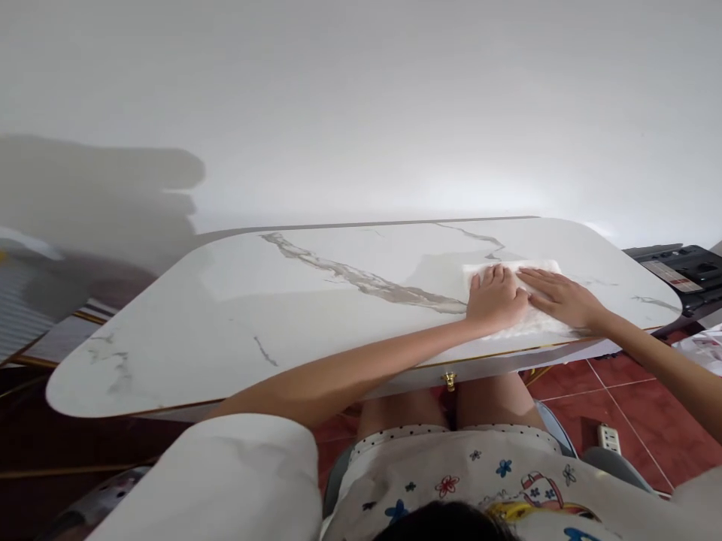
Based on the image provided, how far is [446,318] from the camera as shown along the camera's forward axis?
1.076 ft

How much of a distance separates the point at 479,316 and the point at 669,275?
0.782 meters

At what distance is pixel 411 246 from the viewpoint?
19.63 inches

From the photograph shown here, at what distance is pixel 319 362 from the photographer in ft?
0.820

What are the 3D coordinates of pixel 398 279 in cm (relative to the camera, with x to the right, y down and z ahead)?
(6.0, 2.1, 42.2)

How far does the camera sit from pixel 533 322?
0.856 ft

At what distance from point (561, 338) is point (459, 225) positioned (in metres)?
0.390

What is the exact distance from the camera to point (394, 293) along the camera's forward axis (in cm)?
39.3

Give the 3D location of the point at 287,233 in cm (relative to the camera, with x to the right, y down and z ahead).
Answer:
(-13.9, -10.3, 62.7)

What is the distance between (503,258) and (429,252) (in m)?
0.150

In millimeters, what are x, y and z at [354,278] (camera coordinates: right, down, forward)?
(-8, 18, 449)

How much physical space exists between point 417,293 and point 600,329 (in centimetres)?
26.7

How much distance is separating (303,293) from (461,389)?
0.447 meters

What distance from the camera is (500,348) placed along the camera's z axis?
0.273m

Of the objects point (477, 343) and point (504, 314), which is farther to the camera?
point (477, 343)

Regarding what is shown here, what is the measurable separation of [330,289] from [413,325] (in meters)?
0.161

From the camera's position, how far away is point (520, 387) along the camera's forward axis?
0.442 meters

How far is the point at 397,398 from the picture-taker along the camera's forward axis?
1.582 ft

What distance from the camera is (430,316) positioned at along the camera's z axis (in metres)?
0.338
